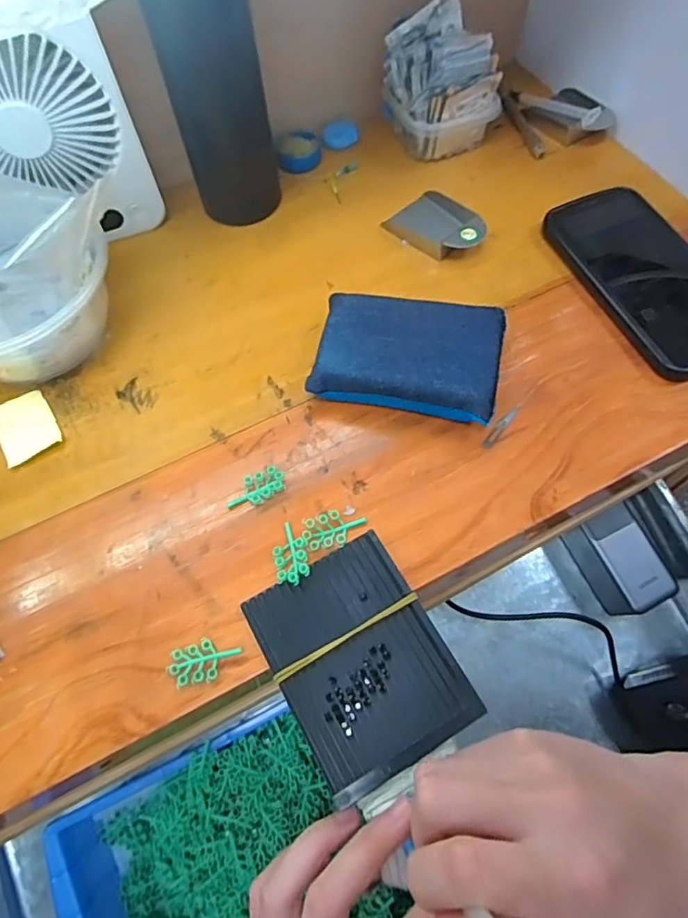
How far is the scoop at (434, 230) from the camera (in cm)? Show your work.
Edge pixels: (382, 224), (486, 232)
True span ≈ 7.8 cm
Span in the image = √((486 − 382)² + (232 − 224)²) = 104 px
Focal length ≈ 550 px
Depth = focal length × true span / span in the image = 550 × 7.8 / 104 = 41.2 cm
